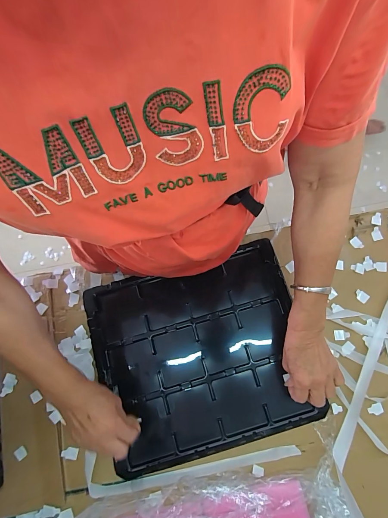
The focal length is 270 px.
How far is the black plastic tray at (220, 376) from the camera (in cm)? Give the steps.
Opposite edges: (115, 470), (327, 404)
True size ≈ 40.3 cm
Apparent size = √((327 - 115)² + (470 - 404)²) = 222 px
Depth = focal length · true size / apparent size = 270 · 40.3 / 222 = 49.0 cm
